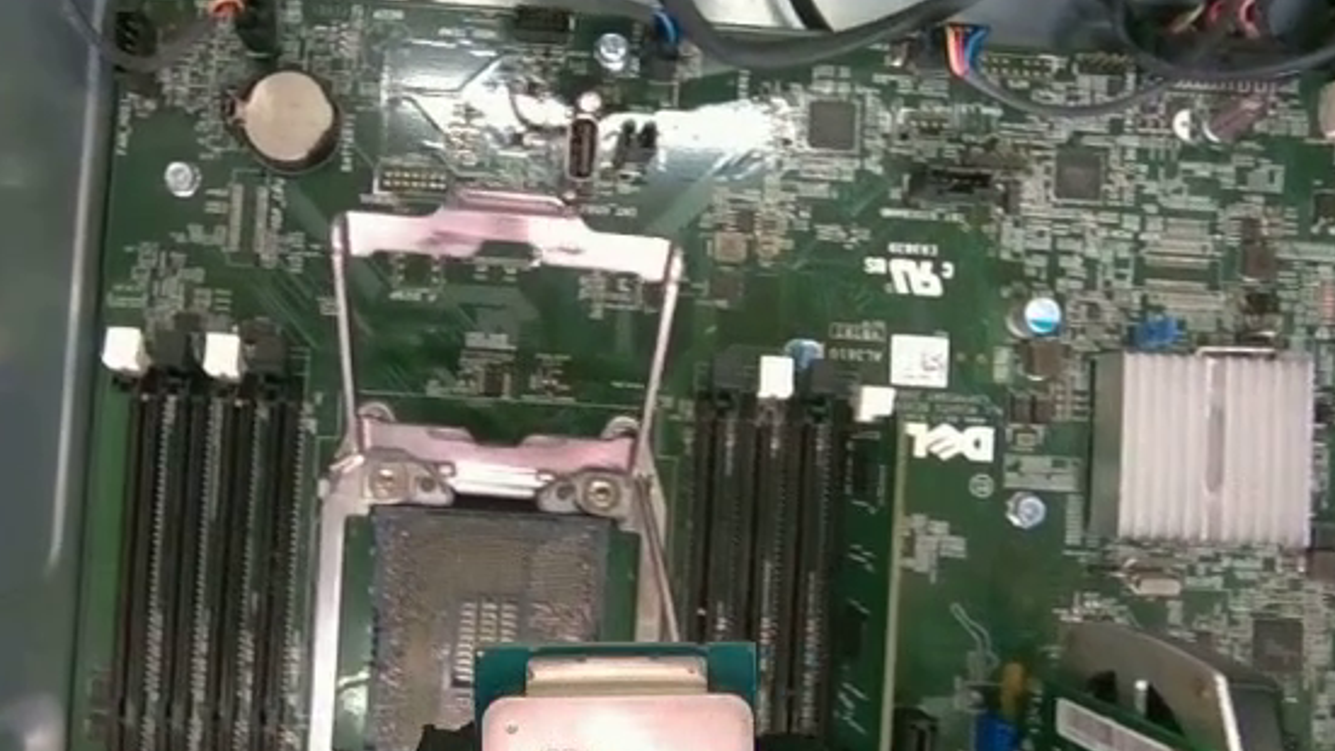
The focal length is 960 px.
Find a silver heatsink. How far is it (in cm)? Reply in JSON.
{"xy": [1200, 432], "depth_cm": 21.3}
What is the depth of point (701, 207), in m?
0.219
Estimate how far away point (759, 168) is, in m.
0.220
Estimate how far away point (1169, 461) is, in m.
0.212
